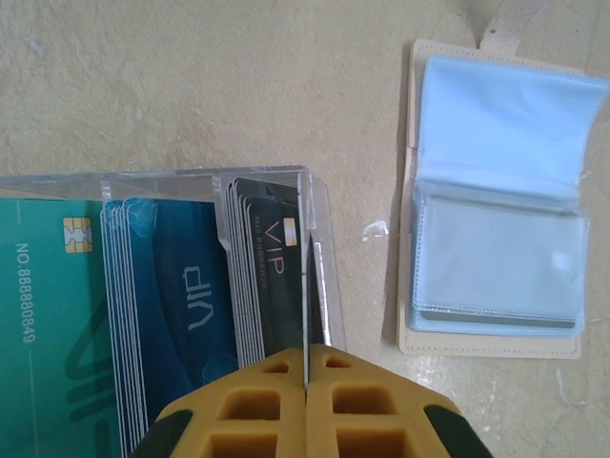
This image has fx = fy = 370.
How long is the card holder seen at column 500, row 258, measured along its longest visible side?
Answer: Approx. 6 in
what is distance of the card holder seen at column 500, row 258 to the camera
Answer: Approx. 7 in
